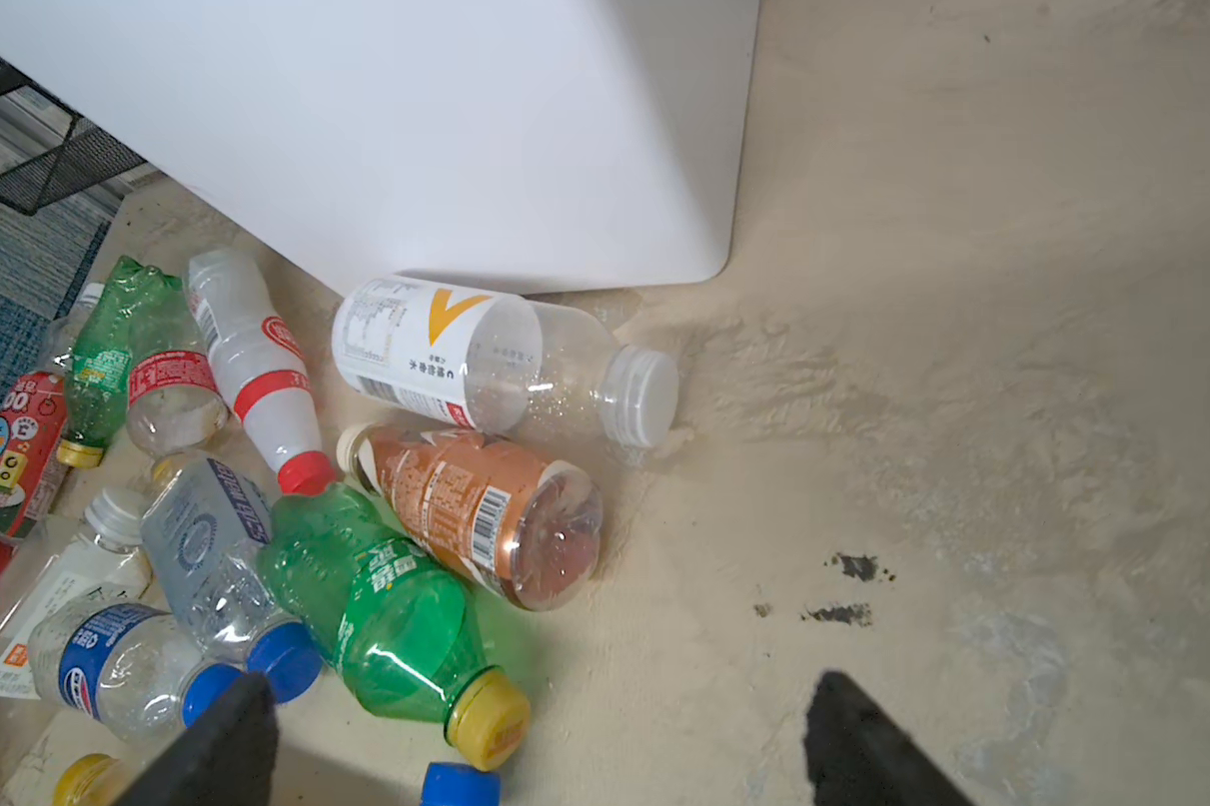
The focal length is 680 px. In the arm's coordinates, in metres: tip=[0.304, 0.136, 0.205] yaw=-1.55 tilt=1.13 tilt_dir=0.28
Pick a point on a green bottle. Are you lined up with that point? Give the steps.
Green bottle: at (384, 605)
Where the gripper would land if it went straight down: (809, 797)
Offset right in the picture: about -0.146 m
Offset up in the picture: about 0.063 m
Picture right, in the arm's axes = (cos(yaw), sin(yaw)) = (cos(-1.55), sin(-1.55)) = (0.021, -1.000)
Picture up, in the arm's axes = (-sin(yaw), cos(yaw)) = (1.000, 0.021)
Move = offset right * picture right + offset up * picture up = -0.146 * (0.021, -1.000) + 0.063 * (1.000, 0.021) = (0.060, 0.147) m
New position = tip + move = (0.304, 0.136) + (0.060, 0.147) = (0.364, 0.283) m
Distance to move = sqrt(0.060^2 + 0.147^2) = 0.159 m
Lined up (within 0.02 m)? 0.159 >= 0.02, so no
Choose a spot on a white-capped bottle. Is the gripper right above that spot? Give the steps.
White-capped bottle: at (504, 364)
Where the gripper would land if it went straight down: (809, 797)
Offset right in the picture: about -0.097 m
Offset up in the picture: about 0.164 m
Picture right, in the arm's axes = (cos(yaw), sin(yaw)) = (cos(-1.55), sin(-1.55)) = (0.021, -1.000)
Picture up, in the arm's axes = (-sin(yaw), cos(yaw)) = (1.000, 0.021)
Move = offset right * picture right + offset up * picture up = -0.097 * (0.021, -1.000) + 0.164 * (1.000, 0.021) = (0.162, 0.100) m
New position = tip + move = (0.304, 0.136) + (0.162, 0.100) = (0.466, 0.236) m
Distance to move = sqrt(0.162^2 + 0.100^2) = 0.190 m
Lined up (within 0.02 m)? 0.190 >= 0.02, so no
